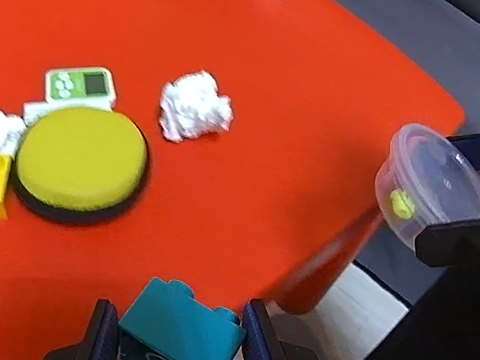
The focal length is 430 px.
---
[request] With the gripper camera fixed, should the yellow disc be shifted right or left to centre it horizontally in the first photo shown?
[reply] Right.
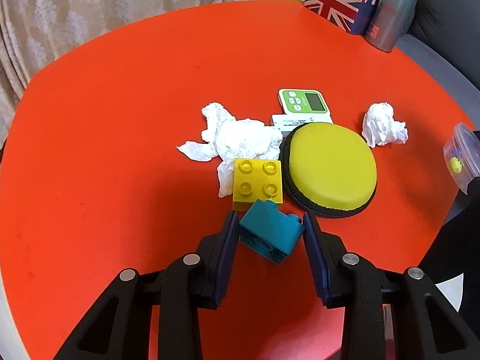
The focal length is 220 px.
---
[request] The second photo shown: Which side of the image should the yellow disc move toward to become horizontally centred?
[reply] Left.
